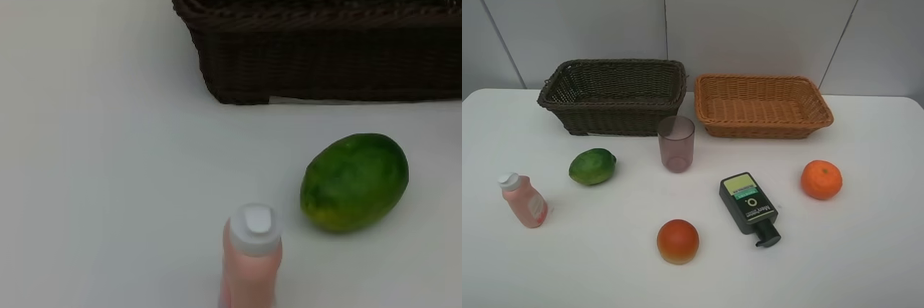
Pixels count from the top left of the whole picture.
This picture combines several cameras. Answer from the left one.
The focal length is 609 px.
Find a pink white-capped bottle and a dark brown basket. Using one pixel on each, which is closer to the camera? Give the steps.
Pink white-capped bottle: at (250, 276), depth ≈ 33.0 cm
Dark brown basket: at (338, 55), depth ≈ 48.9 cm
Comparison: 33.0 < 48.9
Closer: pink white-capped bottle
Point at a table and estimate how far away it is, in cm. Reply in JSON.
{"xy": [48, 186], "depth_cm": 48.5}
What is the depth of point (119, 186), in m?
0.486
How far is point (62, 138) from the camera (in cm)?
51.9
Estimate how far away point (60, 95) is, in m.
0.553
